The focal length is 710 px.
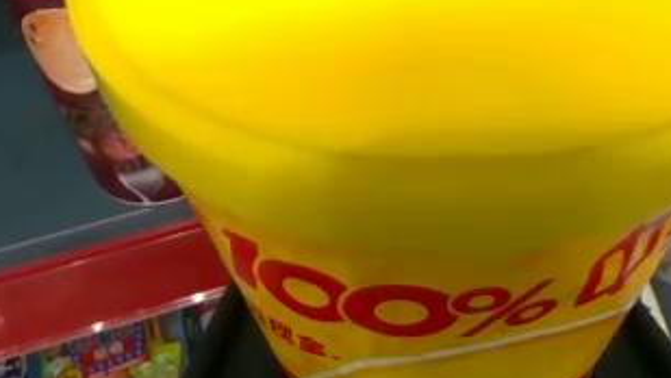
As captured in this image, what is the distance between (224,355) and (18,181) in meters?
0.277

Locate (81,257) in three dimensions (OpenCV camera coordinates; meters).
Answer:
(-0.107, 0.030, 0.302)

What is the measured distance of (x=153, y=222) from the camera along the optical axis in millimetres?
308

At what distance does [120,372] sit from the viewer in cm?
67.6

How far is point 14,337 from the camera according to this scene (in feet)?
1.013

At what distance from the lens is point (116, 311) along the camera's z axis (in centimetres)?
31.5

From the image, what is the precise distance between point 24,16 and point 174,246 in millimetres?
107

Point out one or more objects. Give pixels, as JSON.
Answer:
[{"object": "yellow lid", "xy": [433, 142]}]

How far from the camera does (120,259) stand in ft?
1.001

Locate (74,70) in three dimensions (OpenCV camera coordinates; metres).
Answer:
(-0.094, -0.042, 0.266)

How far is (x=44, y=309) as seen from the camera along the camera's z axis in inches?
12.06

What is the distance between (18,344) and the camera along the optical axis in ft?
1.018

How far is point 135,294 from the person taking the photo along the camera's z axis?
12.32 inches
